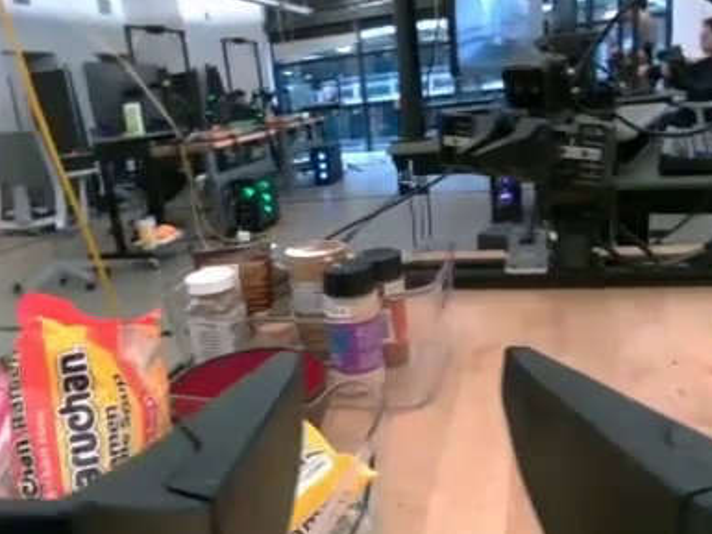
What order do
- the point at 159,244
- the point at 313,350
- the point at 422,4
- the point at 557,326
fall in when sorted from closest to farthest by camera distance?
the point at 313,350
the point at 557,326
the point at 422,4
the point at 159,244

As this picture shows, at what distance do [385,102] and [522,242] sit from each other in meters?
4.95

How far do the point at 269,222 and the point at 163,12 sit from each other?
2.23 m

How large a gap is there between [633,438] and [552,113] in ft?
1.78

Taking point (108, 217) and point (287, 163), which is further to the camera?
point (287, 163)

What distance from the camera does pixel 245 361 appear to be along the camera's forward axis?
0.47 metres

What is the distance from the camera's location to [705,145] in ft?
3.39

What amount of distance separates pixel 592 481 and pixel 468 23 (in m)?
1.12

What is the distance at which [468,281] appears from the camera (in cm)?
76.6

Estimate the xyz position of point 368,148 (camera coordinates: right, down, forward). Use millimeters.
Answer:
(120, -1126, 5703)

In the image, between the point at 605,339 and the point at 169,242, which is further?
the point at 169,242

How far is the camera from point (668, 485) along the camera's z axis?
61 millimetres

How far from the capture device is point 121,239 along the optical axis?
4416 mm

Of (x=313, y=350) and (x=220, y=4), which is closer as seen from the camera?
(x=313, y=350)

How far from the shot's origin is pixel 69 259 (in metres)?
4.39

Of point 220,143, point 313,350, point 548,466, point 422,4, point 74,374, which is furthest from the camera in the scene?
point 220,143

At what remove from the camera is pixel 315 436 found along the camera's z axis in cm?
27.5

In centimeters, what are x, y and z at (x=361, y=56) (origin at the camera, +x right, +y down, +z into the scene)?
(4.9, -194.1, 549.7)

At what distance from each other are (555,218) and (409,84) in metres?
0.59

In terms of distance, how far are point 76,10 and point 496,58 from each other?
513.2 cm

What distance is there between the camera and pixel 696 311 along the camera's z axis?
621mm

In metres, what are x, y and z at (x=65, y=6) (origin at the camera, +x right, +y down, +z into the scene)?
(-2.531, -2.274, 5.113)

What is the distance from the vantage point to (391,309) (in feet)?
1.67
